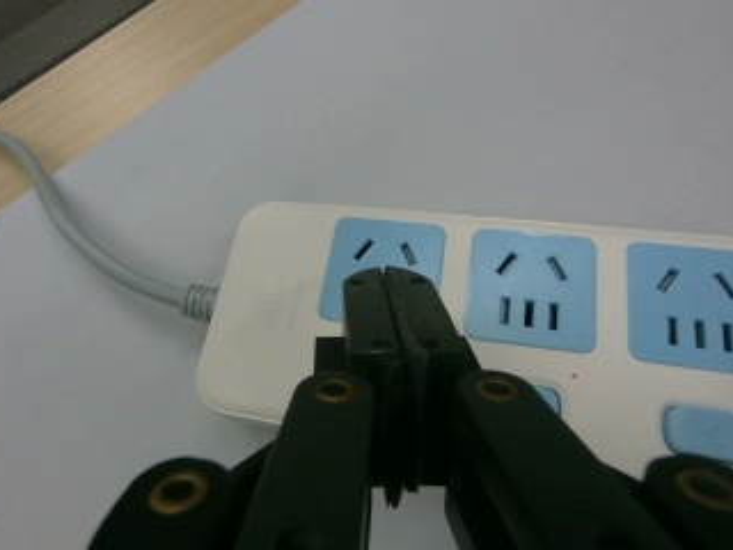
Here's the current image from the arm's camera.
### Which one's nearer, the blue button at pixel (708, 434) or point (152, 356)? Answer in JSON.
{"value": "blue button at pixel (708, 434)"}

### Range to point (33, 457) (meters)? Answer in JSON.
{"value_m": 0.172}

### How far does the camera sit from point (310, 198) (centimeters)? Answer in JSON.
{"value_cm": 20.0}

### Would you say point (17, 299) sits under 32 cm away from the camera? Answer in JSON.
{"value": true}

